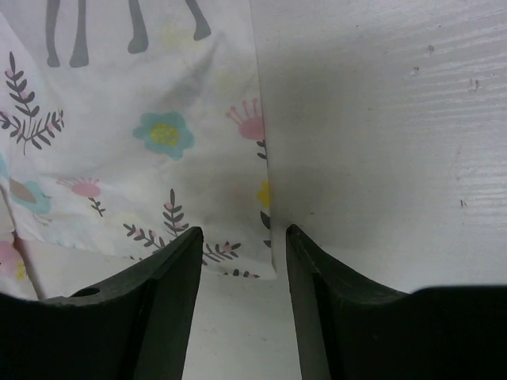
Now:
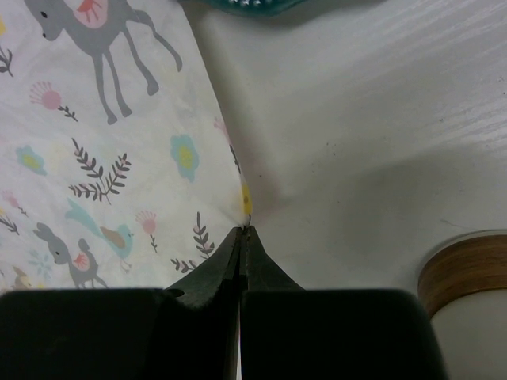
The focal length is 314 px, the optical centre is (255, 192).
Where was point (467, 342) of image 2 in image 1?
out of view
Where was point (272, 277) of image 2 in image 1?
on the gripper
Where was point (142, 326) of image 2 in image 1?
on the gripper
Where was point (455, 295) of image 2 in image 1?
out of view
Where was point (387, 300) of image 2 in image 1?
on the gripper
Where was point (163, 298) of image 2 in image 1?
on the gripper
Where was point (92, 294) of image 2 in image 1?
on the gripper
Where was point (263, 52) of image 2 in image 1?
out of view
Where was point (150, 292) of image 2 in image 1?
on the gripper
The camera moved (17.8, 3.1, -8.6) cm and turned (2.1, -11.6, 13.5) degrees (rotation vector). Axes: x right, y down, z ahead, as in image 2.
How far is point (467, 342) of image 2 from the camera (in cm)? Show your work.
In image 1: out of view, so can't triangulate
Estimated depth ≈ 11.6 cm
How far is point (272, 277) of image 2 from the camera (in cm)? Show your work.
In image 1: it moves with the camera, so can't triangulate
Estimated depth ≈ 8.5 cm
